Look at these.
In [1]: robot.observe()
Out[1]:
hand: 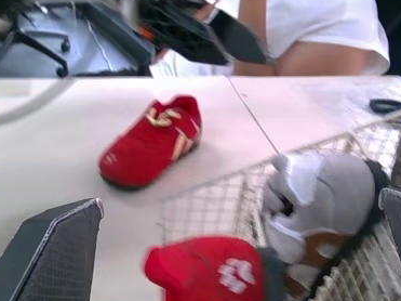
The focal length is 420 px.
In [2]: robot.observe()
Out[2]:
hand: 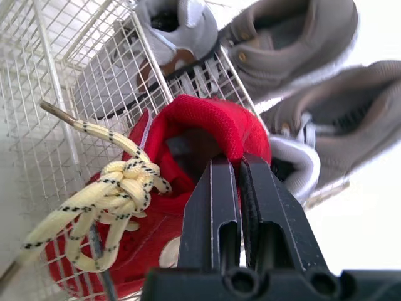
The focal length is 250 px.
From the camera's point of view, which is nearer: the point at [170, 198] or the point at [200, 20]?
The point at [170, 198]

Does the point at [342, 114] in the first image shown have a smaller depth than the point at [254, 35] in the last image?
Nope

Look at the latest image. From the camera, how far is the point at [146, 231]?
12.0 centimeters

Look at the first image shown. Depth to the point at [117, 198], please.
47.0 centimeters

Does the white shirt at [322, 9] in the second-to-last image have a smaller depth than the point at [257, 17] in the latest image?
Nope

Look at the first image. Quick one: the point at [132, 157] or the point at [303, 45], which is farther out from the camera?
The point at [303, 45]

